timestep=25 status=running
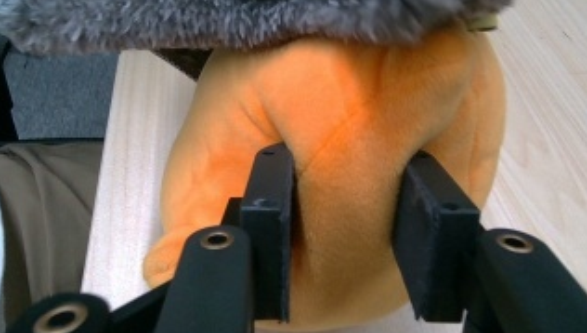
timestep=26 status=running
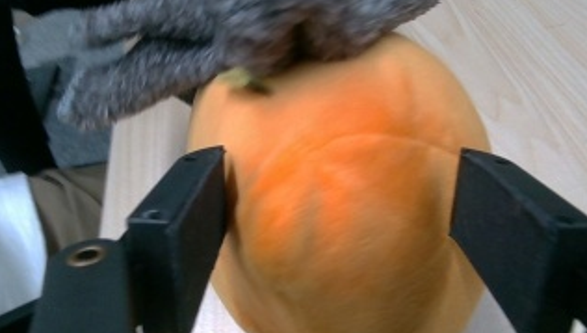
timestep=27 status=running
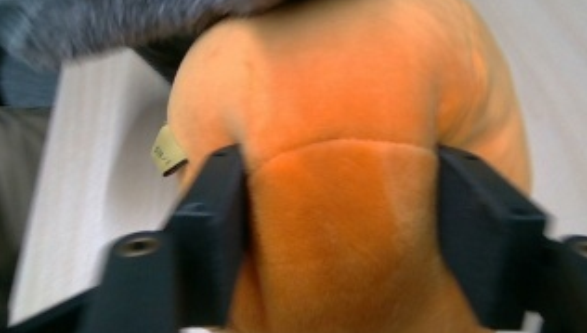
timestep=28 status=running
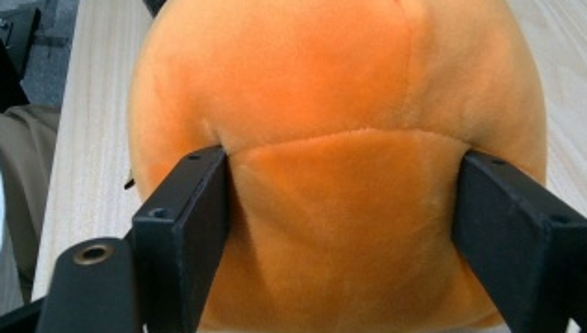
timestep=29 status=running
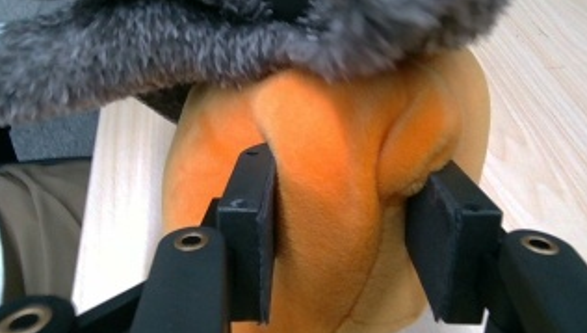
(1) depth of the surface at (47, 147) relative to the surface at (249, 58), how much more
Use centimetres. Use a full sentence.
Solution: The surface at (47, 147) sits deeper in the scene than the surface at (249, 58), by 93.8 cm.
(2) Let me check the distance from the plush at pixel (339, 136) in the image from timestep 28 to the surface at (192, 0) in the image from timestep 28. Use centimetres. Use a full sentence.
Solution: From the plush at pixel (339, 136) in the image from timestep 28 to the surface at (192, 0) in the image from timestep 28 it is 4.6 cm.
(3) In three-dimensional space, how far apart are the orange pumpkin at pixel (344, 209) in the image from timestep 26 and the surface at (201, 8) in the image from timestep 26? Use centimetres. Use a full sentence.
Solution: The direct distance between the orange pumpkin at pixel (344, 209) in the image from timestep 26 and the surface at (201, 8) in the image from timestep 26 works out to 7.5 cm.
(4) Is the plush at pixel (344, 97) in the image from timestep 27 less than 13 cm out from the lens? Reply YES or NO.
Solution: YES
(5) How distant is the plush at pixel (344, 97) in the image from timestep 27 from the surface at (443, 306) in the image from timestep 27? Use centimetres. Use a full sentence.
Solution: From the surface at (443, 306) in the image from timestep 27 to the plush at pixel (344, 97) in the image from timestep 27 it is 5.1 cm.
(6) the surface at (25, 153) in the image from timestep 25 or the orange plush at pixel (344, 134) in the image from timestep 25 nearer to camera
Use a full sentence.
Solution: Between the surface at (25, 153) in the image from timestep 25 and the orange plush at pixel (344, 134) in the image from timestep 25, the one that comes first in depth is the orange plush at pixel (344, 134) in the image from timestep 25.
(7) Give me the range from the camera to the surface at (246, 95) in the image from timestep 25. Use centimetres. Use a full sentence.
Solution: The surface at (246, 95) in the image from timestep 25 appears at a camera distance of 9.6 cm.
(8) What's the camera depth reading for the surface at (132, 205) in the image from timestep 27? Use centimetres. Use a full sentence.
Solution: The distance from the camera to the surface at (132, 205) in the image from timestep 27 is 18.4 cm.
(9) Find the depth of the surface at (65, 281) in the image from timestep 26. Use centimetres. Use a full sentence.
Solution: The scene depth at the surface at (65, 281) in the image from timestep 26 is 6.0 cm.
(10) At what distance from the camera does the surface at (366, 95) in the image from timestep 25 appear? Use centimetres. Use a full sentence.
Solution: The estimated depth of the surface at (366, 95) in the image from timestep 25 from the camera is 8.5 cm.
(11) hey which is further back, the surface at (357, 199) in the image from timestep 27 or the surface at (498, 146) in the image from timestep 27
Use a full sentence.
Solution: Between the surface at (357, 199) in the image from timestep 27 and the surface at (498, 146) in the image from timestep 27, the one lying at greater depth is the surface at (498, 146) in the image from timestep 27.
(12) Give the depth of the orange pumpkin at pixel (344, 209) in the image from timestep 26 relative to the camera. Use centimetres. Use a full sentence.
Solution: Seen from the camera, the orange pumpkin at pixel (344, 209) in the image from timestep 26 lies at a depth of 10.6 cm.
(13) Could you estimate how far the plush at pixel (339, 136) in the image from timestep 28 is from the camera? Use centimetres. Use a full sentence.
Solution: The plush at pixel (339, 136) in the image from timestep 28 is at a depth of 8.1 cm.
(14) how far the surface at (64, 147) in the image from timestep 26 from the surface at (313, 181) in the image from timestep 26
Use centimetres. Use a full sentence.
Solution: The vector from the surface at (64, 147) in the image from timestep 26 to the surface at (313, 181) in the image from timestep 26 has a length of 121.9 cm.
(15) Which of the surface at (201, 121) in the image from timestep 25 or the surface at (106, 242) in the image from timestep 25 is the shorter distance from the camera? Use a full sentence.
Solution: Between the surface at (201, 121) in the image from timestep 25 and the surface at (106, 242) in the image from timestep 25, the lens is nearest to the surface at (201, 121) in the image from timestep 25.
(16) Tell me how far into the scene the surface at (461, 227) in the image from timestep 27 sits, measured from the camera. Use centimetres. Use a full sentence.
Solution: The surface at (461, 227) in the image from timestep 27 lies at roughly 7.9 cm from the camera.
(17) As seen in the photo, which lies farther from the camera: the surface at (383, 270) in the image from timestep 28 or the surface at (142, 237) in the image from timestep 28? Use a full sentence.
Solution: In terms of distance to the camera, between the surface at (383, 270) in the image from timestep 28 and the surface at (142, 237) in the image from timestep 28 the larger belongs to the surface at (383, 270) in the image from timestep 28.
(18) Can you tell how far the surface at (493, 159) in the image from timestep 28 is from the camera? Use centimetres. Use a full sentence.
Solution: The distance from the camera to the surface at (493, 159) in the image from timestep 28 comes out to 8.6 cm.
